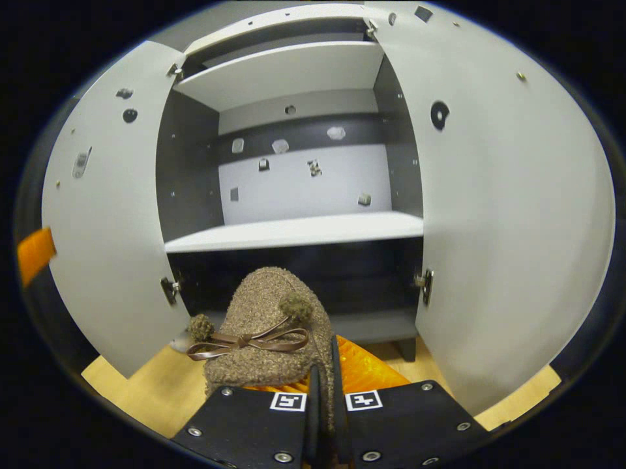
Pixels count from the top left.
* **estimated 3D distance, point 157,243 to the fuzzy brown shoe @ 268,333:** 13.9in
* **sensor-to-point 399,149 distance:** 15.7in
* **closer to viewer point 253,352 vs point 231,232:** Point 253,352
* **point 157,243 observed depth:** 12.9in
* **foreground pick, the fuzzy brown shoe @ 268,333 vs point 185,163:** The fuzzy brown shoe @ 268,333
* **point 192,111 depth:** 15.5in
